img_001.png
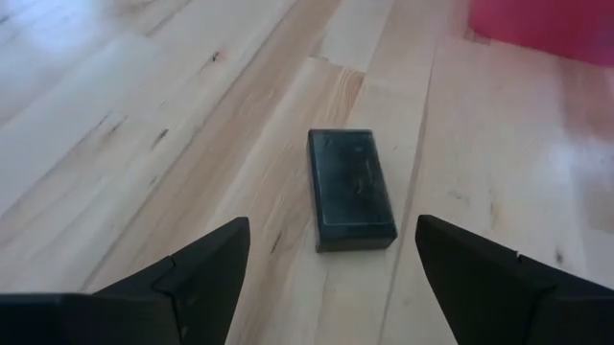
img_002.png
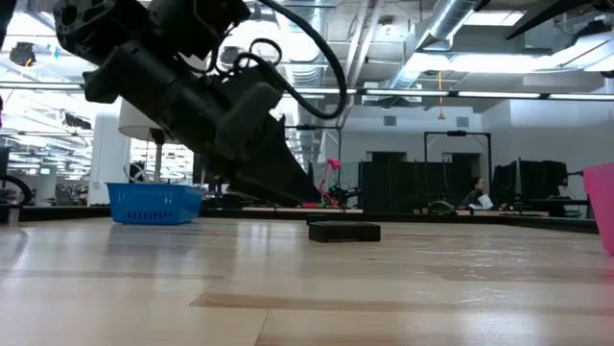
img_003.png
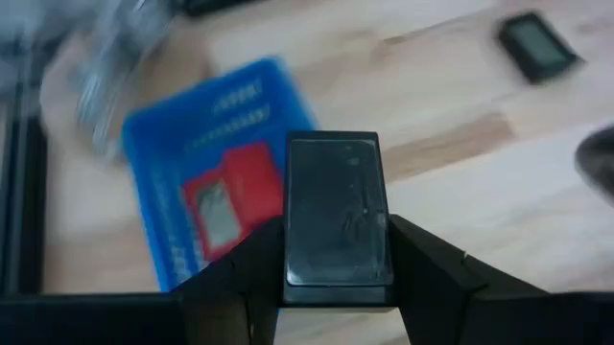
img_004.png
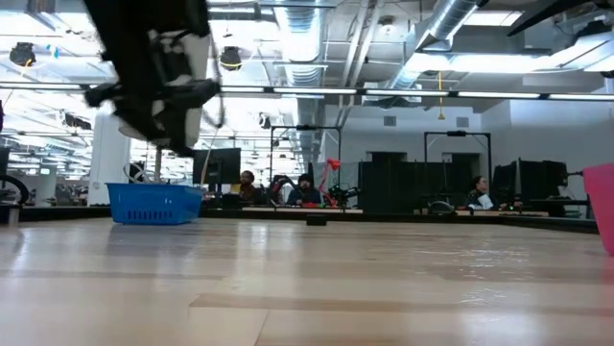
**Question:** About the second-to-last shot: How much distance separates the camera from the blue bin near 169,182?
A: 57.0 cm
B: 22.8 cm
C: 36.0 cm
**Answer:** B: 22.8 cm

